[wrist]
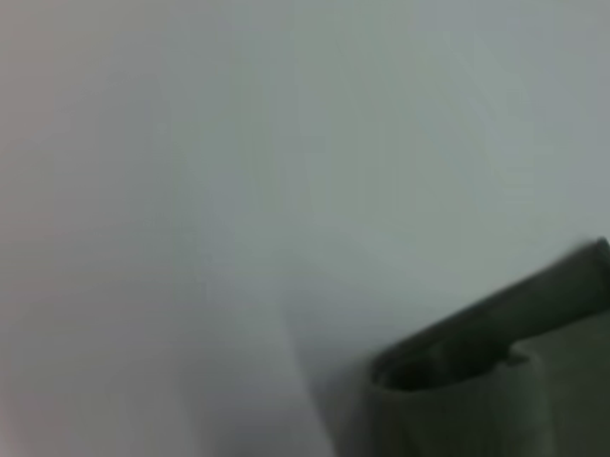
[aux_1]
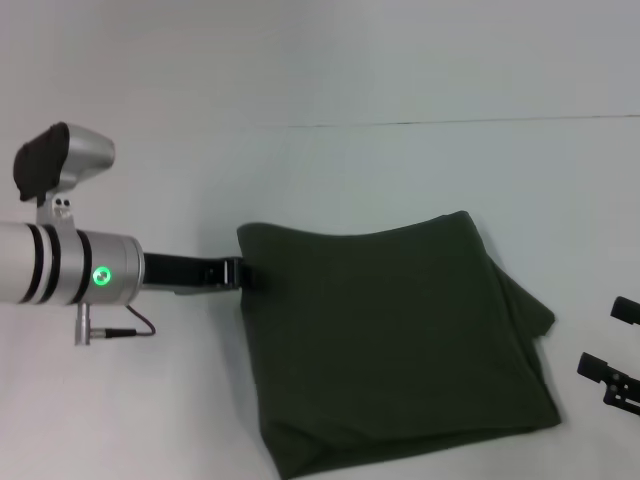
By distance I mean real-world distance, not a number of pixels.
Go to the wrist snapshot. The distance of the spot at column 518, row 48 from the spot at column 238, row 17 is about 187 mm.
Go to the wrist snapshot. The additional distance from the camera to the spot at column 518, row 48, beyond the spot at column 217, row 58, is 151 mm.
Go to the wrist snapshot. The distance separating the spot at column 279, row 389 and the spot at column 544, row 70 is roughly 271 mm.
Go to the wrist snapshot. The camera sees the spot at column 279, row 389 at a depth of 228 mm.
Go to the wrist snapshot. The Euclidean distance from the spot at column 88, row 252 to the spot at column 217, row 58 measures 92 mm.
